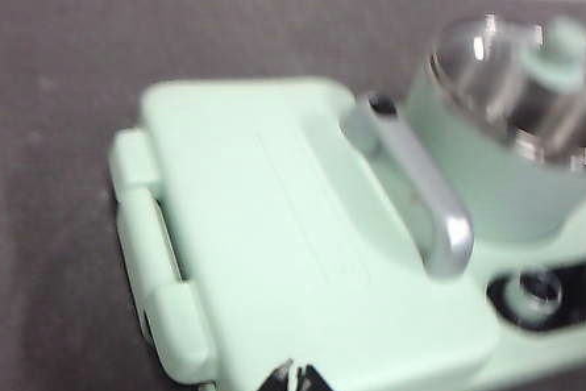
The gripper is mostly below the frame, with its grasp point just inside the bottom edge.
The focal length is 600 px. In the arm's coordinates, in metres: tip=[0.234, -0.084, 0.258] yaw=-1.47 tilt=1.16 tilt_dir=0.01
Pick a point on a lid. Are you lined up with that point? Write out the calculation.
Lid: pixel (526, 80)
Spot straight below the gripper: below the picture
Gap right in the picture ≈ 0.174 m
Gap up in the picture ≈ 0.300 m
Picture right, in the arm's axes = (cos(yaw), sin(yaw)) = (cos(-1.47), sin(-1.47)) = (0.101, -0.995)
Picture up, in the arm's axes = (-sin(yaw), cos(yaw)) = (0.995, 0.101)
Move = gap right · picture right + gap up · picture up = 0.174 · (0.101, -0.995) + 0.300 · (0.995, 0.101) = (0.316, -0.143) m
Goal = tip + move = (0.234, -0.084) + (0.316, -0.143) = (0.550, -0.227) m
Length of the move = √(0.316² + (-0.143)²) = 0.347 m
Lined up (within 0.02 m)? 0.347 ≥ 0.02, so no
